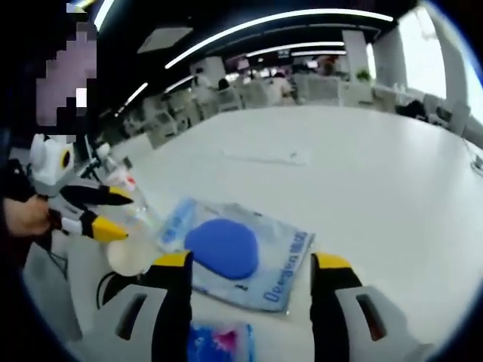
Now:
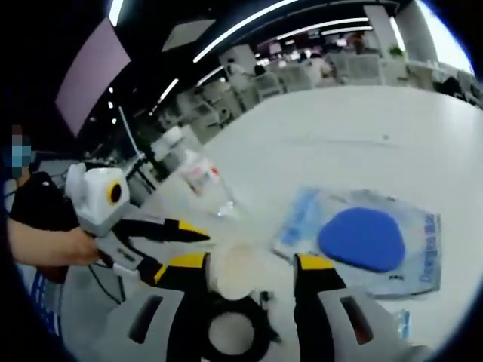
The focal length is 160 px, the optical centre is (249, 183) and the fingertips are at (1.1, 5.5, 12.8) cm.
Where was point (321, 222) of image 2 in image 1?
[192, 227]
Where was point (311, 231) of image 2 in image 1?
[183, 234]
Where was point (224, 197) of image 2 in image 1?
[139, 203]
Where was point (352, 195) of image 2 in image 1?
[224, 208]
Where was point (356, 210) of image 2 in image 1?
[221, 221]
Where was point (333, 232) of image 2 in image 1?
[196, 237]
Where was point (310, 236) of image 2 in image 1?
[181, 238]
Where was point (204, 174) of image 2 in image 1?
[122, 182]
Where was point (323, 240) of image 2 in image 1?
[187, 242]
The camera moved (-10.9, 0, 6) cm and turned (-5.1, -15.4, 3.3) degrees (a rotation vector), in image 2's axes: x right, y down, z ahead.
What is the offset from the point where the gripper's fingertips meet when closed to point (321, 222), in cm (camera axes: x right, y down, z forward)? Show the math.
Match in image 1: (192, 227)
Lens distortion: too large to triangulate
Depth ≈ 18.2 cm
Right of the camera ≈ 9.1 cm
Down from the camera ≈ 4.8 cm
Offset = (right, down, depth) − fingertips = (9.1, 4.8, 18.2) − (1.1, 5.5, 12.8) = (8.0, -0.7, 5.4) cm
Is that point where the fingertips would close? no
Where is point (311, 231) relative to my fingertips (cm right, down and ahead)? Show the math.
Match in image 1: (183, 234)
Lens distortion: too large to triangulate
Depth ≈ 18.2 cm
Right of the camera ≈ 7.7 cm
Down from the camera ≈ 5.9 cm
Offset = (right, down, depth) − fingertips = (7.7, 5.9, 18.2) − (1.1, 5.5, 12.8) = (6.6, 0.4, 5.4) cm
Is that point where the fingertips would close? no
